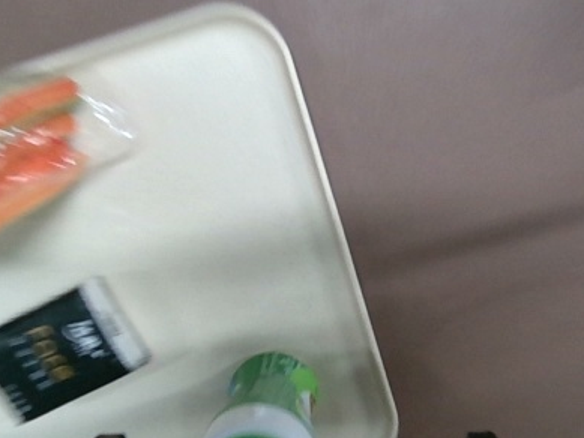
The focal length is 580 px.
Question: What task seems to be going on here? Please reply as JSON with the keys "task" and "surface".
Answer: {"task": "handling or sorting small packaged items", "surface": "tray"}

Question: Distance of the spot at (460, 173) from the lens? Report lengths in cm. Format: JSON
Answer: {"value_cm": 30.3}

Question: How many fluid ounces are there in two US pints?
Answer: Two US pints make 32 US fluid ounces.

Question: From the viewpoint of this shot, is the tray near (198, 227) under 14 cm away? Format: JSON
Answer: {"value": false}

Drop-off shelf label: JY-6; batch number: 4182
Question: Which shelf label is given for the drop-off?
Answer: The drop-off shelf label is JY-6.

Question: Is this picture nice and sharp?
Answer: No, it's rather soft and blurry, especially around the items on the left.

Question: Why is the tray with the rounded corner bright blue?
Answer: It isn't blue; the tray is a pale cream colour.

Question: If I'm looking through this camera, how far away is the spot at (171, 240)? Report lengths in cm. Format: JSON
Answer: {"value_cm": 32.2}

